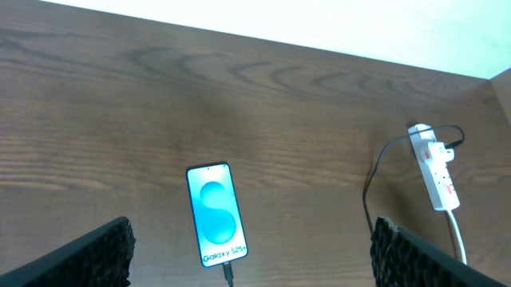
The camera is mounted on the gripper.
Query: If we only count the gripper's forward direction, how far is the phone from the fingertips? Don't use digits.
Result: Ten inches
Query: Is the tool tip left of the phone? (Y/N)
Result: N
